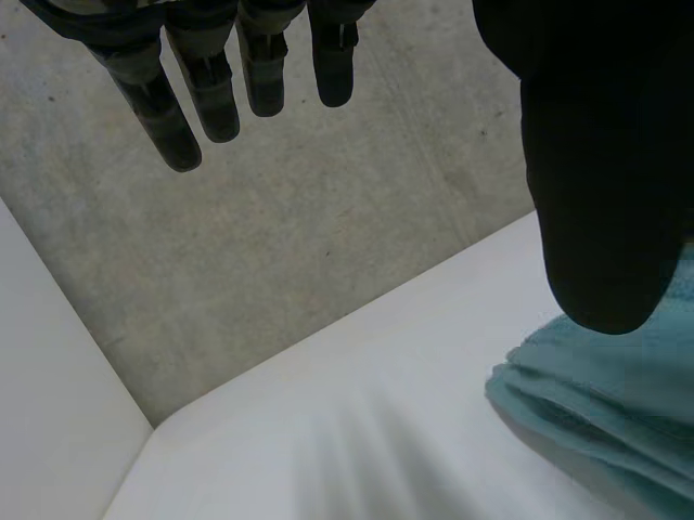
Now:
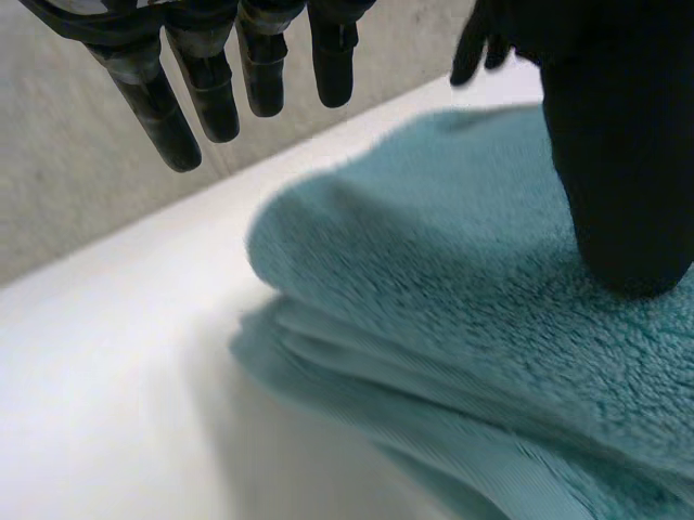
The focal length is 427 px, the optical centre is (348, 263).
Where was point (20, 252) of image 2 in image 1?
[311, 314]
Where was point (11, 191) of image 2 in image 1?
[310, 265]
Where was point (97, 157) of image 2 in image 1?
[368, 235]
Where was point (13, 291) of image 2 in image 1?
[310, 345]
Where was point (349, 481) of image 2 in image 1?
out of view
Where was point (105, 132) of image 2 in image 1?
[375, 215]
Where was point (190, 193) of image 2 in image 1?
[438, 261]
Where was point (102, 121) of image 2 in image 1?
[373, 206]
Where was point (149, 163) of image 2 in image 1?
[406, 237]
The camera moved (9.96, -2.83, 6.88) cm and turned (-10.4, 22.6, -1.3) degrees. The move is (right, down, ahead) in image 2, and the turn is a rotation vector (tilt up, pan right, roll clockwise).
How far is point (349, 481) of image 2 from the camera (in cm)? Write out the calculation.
In image 1: out of view, so can't triangulate
Depth by eye: about 27.5 cm
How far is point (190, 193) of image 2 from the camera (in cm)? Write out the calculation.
In image 1: (438, 261)
Lens distortion: small
Corrected for the turn = (438, 261) rotated by (10.4, -22.6, 1.3) degrees = (268, 182)
Shift in x = 268 - 190 = 78 px
Pixels from centre = 268 - 348 = -80 px
Depth = (focal length * move right - pixels from centre * move ahead) / shift = (427 * 9.96 - (-80) * 6.88) / 78 = (4252.92 - (-550.4)) / 78 = 4803.32 / 78 = 61.6 cm
